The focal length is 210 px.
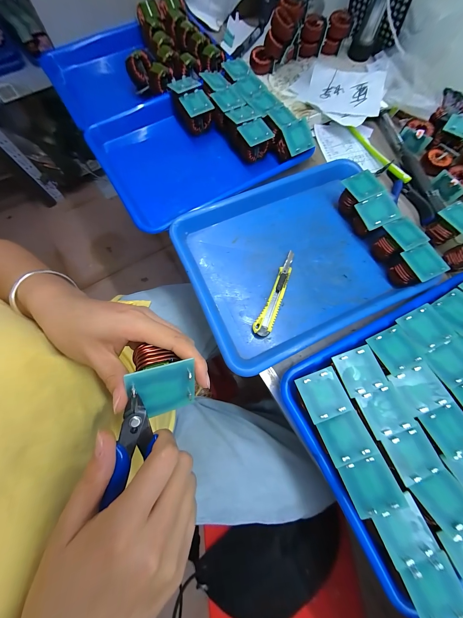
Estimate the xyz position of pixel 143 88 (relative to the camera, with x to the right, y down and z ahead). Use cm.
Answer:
(-17.3, -43.2, 41.8)

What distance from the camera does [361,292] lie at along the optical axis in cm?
31.9

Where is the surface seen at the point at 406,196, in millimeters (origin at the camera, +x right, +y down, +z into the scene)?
(306, -197, 372)

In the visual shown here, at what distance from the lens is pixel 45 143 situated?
117.3 cm

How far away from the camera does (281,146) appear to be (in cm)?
37.8

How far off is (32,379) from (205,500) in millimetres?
312

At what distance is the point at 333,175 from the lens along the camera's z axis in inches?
14.68

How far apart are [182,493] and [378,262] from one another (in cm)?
37.9

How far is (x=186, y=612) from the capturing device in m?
0.973

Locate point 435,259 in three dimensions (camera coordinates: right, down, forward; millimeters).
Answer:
(272, -67, 285)

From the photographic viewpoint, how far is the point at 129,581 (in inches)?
4.25

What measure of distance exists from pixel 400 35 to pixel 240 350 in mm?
687

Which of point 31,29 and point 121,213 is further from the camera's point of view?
point 121,213

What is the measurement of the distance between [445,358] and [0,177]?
1.911m

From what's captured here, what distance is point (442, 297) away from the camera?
0.898 feet

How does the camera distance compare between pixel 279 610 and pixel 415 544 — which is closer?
pixel 415 544

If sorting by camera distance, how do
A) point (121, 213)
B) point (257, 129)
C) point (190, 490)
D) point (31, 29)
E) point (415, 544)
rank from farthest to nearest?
point (121, 213)
point (31, 29)
point (257, 129)
point (415, 544)
point (190, 490)

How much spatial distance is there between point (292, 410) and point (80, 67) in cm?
81.7

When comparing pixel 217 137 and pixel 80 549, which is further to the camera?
pixel 217 137

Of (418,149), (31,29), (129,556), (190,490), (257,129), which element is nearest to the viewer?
(129,556)

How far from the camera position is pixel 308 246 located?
34.2cm

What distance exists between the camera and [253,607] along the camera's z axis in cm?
35.7

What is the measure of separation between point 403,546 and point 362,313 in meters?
0.230
